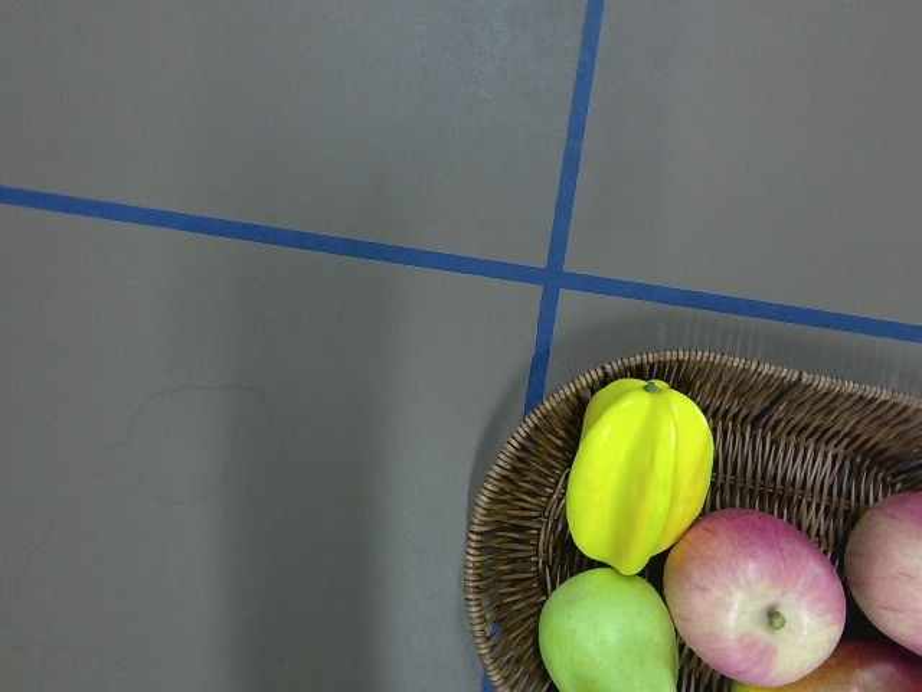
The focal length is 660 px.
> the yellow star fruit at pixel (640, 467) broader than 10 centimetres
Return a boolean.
false
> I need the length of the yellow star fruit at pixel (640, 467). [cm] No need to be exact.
10
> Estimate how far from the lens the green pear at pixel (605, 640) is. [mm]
328
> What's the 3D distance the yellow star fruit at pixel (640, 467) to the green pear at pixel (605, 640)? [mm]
90
